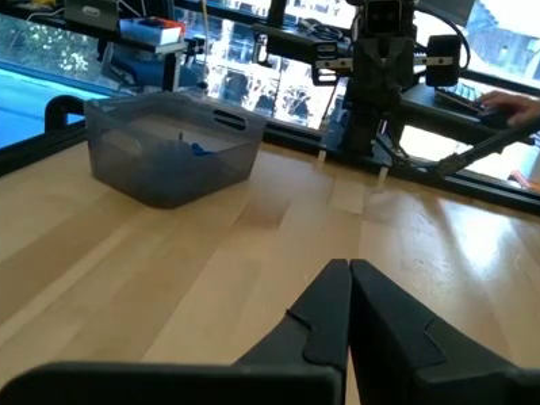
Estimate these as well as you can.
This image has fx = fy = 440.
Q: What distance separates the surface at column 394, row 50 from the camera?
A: The camera is 54.1 cm from the surface at column 394, row 50.
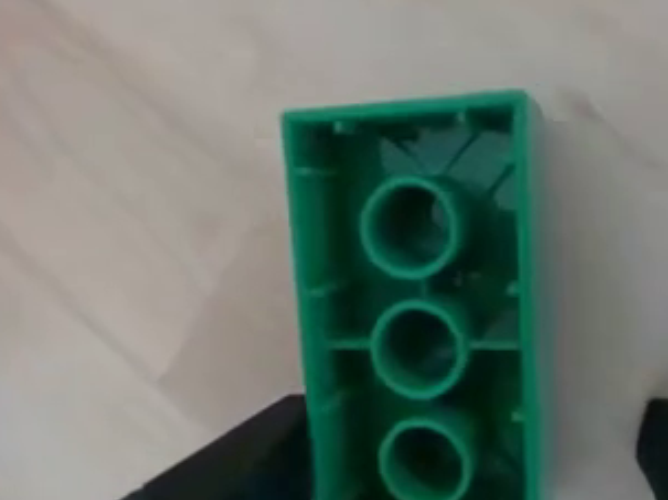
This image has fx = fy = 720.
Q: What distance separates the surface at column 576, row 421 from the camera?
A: The camera is 10.1 cm from the surface at column 576, row 421.
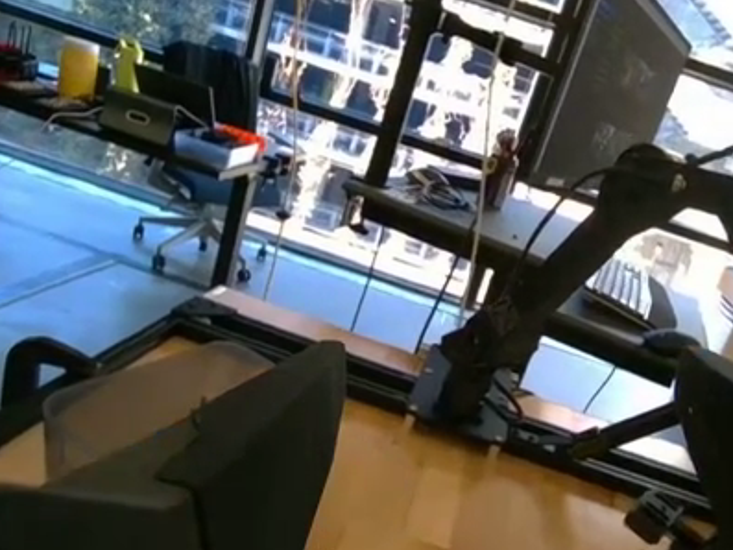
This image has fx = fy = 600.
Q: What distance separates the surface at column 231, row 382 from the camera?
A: The camera is 66.2 cm from the surface at column 231, row 382.
